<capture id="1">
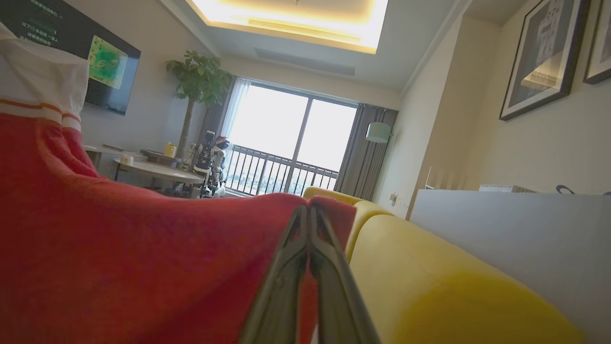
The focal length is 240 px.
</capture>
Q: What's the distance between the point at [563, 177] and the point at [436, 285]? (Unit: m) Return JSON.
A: {"estimate_m": 0.85}
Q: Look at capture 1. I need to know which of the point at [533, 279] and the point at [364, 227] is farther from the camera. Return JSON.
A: {"estimate": "point at [364, 227]"}
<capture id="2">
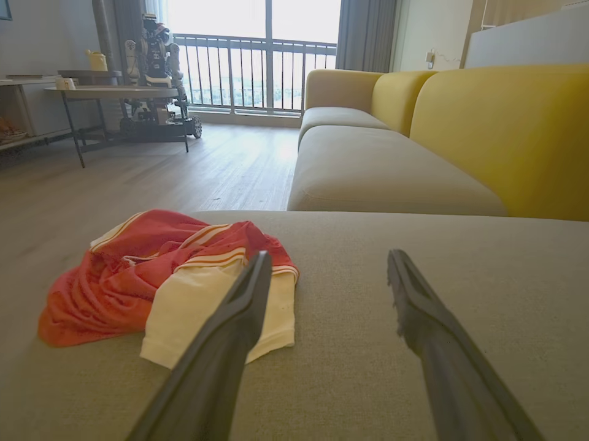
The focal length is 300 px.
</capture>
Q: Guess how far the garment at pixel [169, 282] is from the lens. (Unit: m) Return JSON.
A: {"estimate_m": 0.29}
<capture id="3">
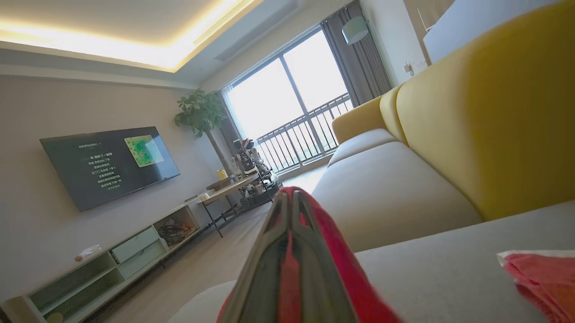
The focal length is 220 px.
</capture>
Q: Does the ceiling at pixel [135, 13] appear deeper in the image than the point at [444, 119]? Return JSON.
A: {"estimate": true}
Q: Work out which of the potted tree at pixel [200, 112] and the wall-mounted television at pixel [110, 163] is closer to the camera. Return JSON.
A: {"estimate": "wall-mounted television"}
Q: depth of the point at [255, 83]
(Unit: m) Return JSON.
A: {"estimate_m": 4.23}
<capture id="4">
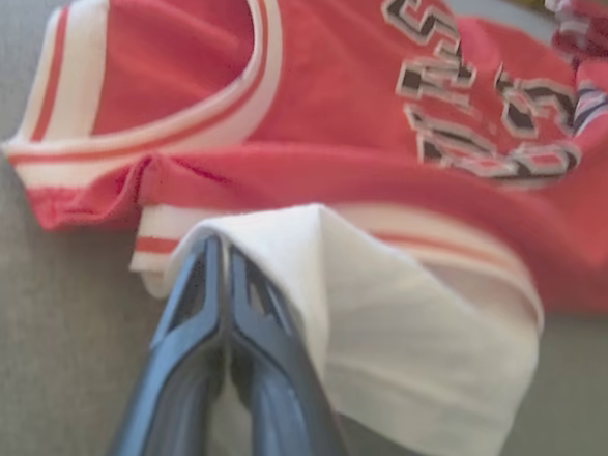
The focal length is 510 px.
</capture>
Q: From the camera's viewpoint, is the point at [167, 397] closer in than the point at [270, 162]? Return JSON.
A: {"estimate": true}
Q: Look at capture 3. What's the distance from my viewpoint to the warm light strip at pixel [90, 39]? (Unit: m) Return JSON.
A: {"estimate_m": 2.31}
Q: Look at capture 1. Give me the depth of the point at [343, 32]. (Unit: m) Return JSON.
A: {"estimate_m": 2.80}
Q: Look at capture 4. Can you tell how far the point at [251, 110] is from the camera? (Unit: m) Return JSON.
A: {"estimate_m": 0.16}
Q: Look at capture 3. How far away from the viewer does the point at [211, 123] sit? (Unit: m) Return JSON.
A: {"estimate_m": 3.72}
